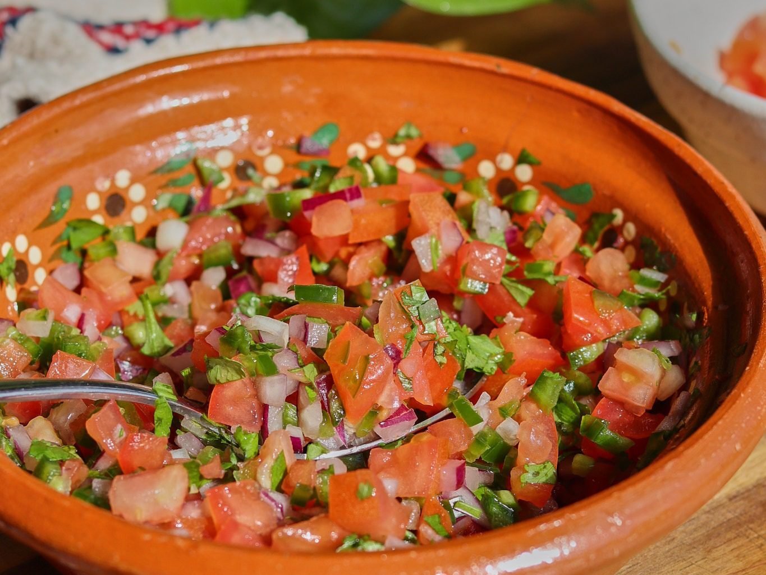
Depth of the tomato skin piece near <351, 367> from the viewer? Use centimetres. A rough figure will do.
About 27 centimetres.
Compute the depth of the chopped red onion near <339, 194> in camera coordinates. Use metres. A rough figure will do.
About 0.32 metres.
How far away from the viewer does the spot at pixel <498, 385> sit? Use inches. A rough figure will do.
About 12 inches.
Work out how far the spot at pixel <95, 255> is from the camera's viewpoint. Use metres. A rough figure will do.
About 0.32 metres.
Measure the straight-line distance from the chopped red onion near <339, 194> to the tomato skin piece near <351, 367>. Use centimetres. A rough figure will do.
About 7 centimetres.
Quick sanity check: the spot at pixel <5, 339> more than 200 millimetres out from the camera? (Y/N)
Y.
